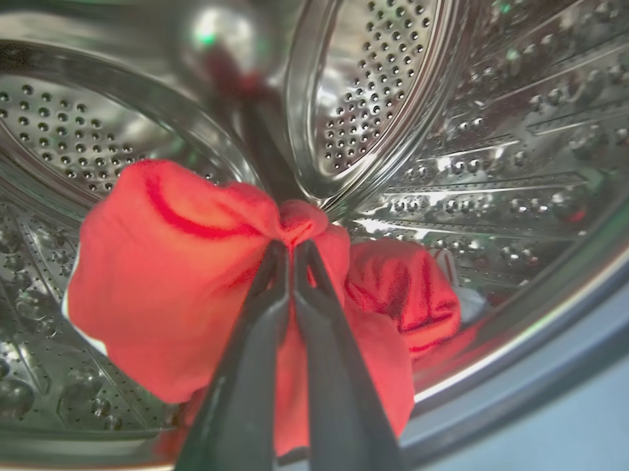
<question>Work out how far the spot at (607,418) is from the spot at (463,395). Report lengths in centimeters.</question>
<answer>Best guess: 7.3 centimeters.</answer>
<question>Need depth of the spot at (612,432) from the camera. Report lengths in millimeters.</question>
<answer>It's 156 millimeters away.</answer>
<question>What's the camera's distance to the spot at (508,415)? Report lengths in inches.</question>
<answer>Estimated at 7.5 inches.</answer>
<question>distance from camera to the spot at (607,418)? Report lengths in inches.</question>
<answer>It's 6.3 inches away.</answer>
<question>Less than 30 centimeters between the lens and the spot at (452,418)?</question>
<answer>yes</answer>
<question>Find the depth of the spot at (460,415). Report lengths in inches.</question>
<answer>It's 8.1 inches away.</answer>
